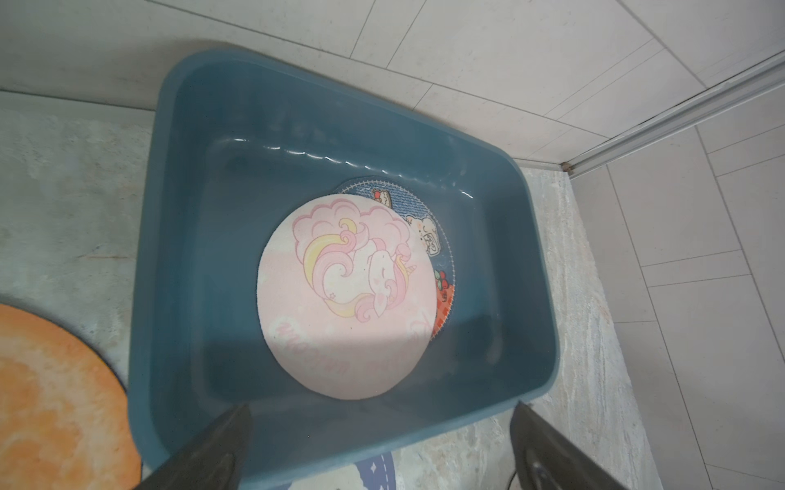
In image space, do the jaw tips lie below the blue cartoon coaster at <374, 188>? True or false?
True.
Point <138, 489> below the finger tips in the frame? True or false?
True.
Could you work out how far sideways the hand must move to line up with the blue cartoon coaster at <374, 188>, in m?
left: 0.011
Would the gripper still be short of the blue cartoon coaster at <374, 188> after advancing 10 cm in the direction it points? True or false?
True.
